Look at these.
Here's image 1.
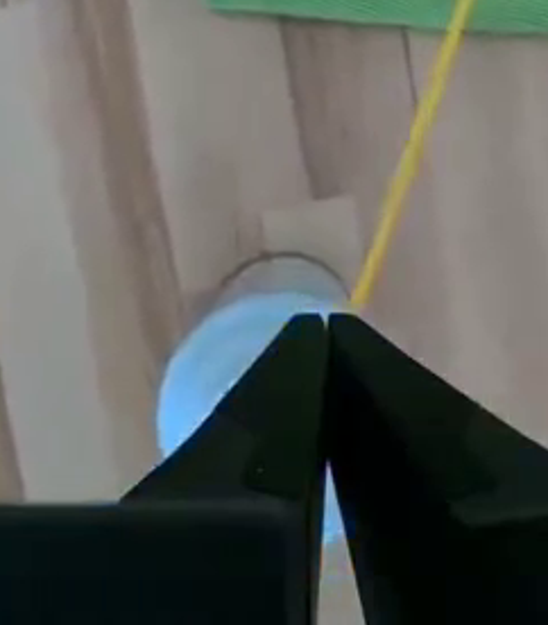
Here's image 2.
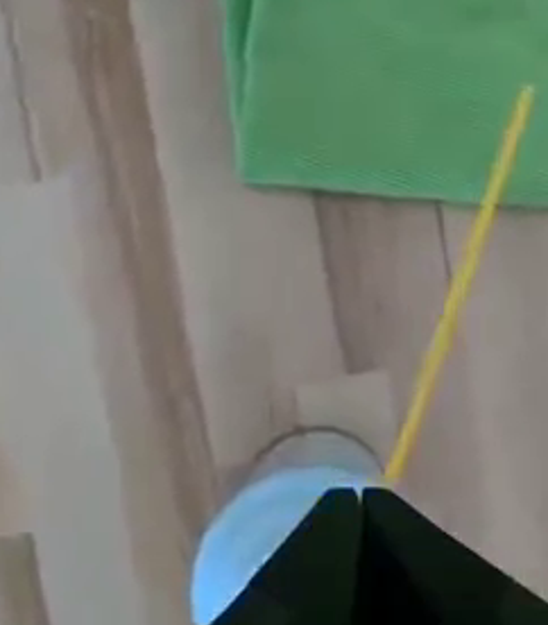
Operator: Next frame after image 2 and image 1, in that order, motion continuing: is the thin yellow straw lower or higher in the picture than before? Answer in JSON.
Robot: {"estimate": "higher"}
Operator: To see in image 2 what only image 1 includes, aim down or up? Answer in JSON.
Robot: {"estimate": "down"}
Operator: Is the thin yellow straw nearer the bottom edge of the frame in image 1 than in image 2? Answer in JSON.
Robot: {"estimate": "no"}
